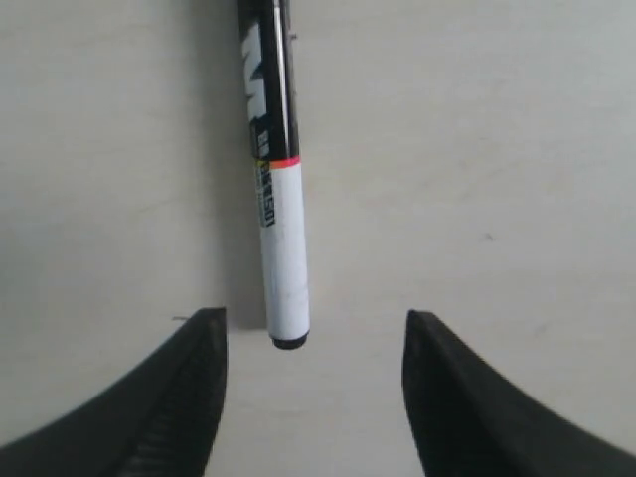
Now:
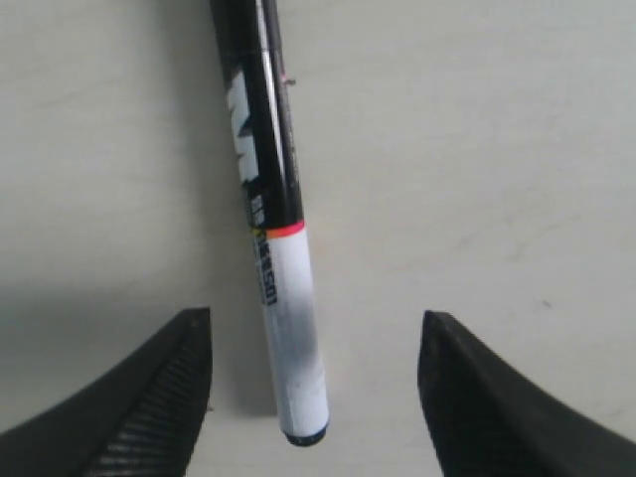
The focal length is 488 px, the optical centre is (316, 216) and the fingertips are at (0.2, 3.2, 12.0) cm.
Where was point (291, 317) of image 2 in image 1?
[285, 237]
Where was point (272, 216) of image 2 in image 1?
[275, 149]
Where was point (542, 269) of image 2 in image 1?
[487, 207]
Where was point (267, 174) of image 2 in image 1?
[273, 113]
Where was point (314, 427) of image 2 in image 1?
[298, 332]
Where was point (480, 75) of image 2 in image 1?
[447, 39]
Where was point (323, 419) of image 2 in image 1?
[305, 327]
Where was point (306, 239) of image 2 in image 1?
[300, 173]
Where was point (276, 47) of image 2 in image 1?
[285, 4]
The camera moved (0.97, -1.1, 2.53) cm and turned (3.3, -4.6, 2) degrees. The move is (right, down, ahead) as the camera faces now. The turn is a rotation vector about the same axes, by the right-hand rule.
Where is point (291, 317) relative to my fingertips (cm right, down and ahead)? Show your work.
Match in image 1: (285, 237)
Lens distortion: small
Without the rotation = (285, 237) rotated by (-3.3, 4.6, -2) degrees = (325, 266)
Disparity in y = 266 - 317 = -51 px
Pixels from centre = 266 - 216 = 50 px
Depth = (focal length · move down - pixels from centre · move ahead) / disparity = (488 · (-1.1) - 50 · 2.53) / (-51) = (-536.8 - 126.5) / (-51) = -663.3 / (-51) = 13.0 cm
Right of the camera = (x - centre x) · depth / focal length = (291 - 316) · 13.0 / 488 = -0.7 cm
Down from the camera = (y - centre y) · depth / focal length = (317 - 216) · 13.0 / 488 = 2.7 cm
From the fingertips = (right, down, depth) - fingertips = (-0.7, 2.7, 13.0) - (0.2, 3.2, 12.0) = (-0.9, -0.5, 1.0) cm
Between the fingers? maybe
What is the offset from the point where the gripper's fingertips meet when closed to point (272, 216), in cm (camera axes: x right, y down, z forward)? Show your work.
Match in image 1: (275, 149)
Lens distortion: small
Without the rotation = (275, 149) rotated by (-3.3, 4.6, -2) degrees = (313, 178)
Disparity in x = 313 - 272 = 41 px
Pixels from centre = 313 - 316 = -3 px
Depth = (focal length · move right - pixels from centre · move ahead) / disparity = (488 · 0.97 - (-3) · 2.53) / 41 = (473.36 - (-7.59)) / 41 = 480.95 / 41 = 11.7 cm
Right of the camera = (x - centre x) · depth / focal length = (272 - 316) · 11.7 / 488 = -1.1 cm
Down from the camera = (y - centre y) · depth / focal length = (216 - 216) · 11.7 / 488 = 0.0 cm
From the fingertips = (right, down, depth) - fingertips = (-1.1, 0.0, 11.7) - (0.2, 3.2, 12.0) = (-1.3, -3.2, -0.3) cm
Between the fingers? no
